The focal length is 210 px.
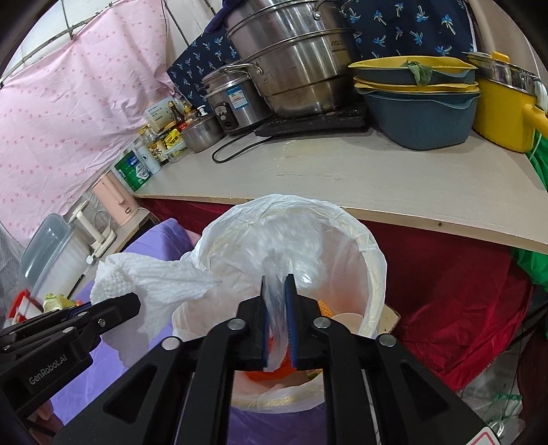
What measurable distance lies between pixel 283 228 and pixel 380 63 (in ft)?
1.283

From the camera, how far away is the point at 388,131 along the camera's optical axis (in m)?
0.293

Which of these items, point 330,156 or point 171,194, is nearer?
point 330,156

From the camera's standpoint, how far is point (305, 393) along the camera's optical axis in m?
0.125

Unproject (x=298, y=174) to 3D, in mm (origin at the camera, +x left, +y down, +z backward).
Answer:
(-38, -91, -337)

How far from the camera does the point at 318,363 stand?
66 millimetres

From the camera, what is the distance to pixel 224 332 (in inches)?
2.87

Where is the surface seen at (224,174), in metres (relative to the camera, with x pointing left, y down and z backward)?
(0.116, -0.127, -0.466)

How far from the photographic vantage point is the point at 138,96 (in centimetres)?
83.4

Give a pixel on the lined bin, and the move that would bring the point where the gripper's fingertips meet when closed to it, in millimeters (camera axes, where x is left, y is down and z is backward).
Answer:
(373, 274), offset (-87, 3, -43)

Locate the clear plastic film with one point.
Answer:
(277, 294)

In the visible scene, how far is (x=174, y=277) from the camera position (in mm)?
140

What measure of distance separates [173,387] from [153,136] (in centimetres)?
118.3

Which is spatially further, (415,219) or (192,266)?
(415,219)

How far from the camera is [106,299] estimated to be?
96mm

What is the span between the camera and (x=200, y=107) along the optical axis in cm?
96.6

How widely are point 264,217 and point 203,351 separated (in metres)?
0.244

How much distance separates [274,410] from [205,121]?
85.0 centimetres

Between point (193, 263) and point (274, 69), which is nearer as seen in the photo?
point (193, 263)
